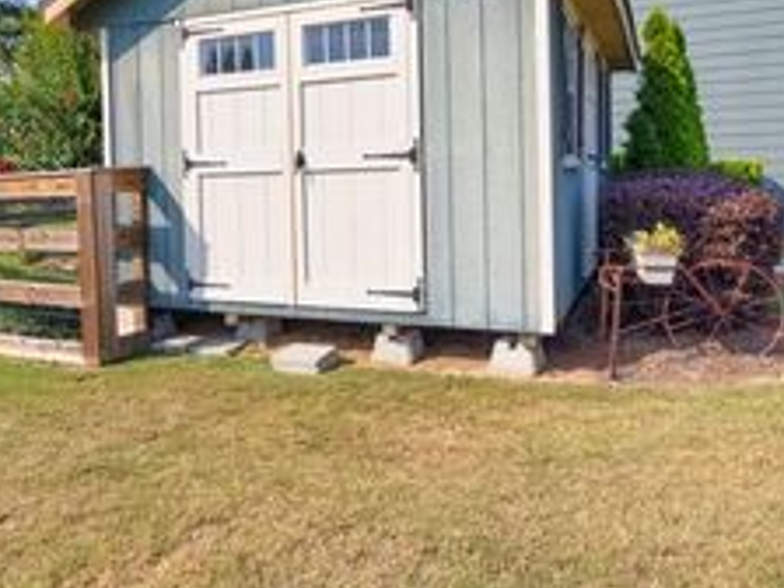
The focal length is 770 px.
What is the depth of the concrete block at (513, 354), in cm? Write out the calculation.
Endpoints: (488, 357), (546, 357)
Actual size ≈ 35.7 cm
Apparent size = 546 − 488 = 58 px
Depth = focal length × actual size ÷ apparent size = 770 × 35.7 ÷ 58 = 473.9 cm
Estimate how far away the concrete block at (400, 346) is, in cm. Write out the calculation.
Endpoints: (372, 346), (424, 346)
Actual size ≈ 34.0 cm
Apparent size = 424 − 372 = 52 px
Depth = focal length × actual size ÷ apparent size = 770 × 34.0 ÷ 52 = 503.5 cm
